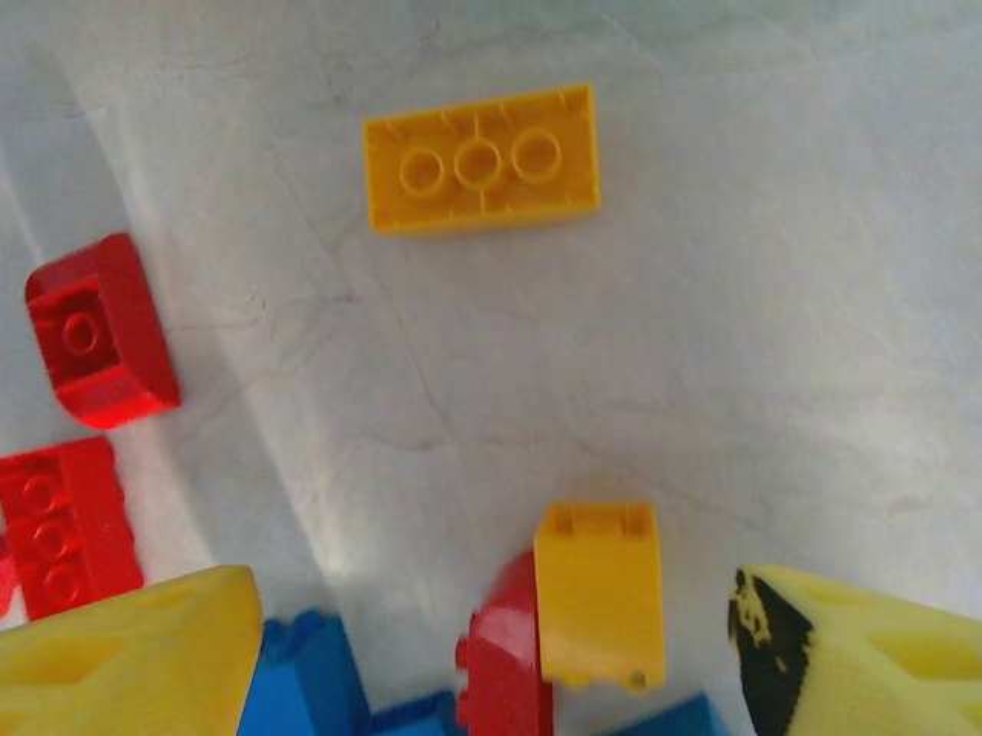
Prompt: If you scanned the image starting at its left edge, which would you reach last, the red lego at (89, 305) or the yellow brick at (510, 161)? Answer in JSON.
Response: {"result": "the yellow brick"}

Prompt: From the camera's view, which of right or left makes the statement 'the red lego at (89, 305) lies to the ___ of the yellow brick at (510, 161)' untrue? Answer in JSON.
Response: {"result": "right"}

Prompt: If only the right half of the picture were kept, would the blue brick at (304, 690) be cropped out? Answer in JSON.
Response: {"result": "yes"}

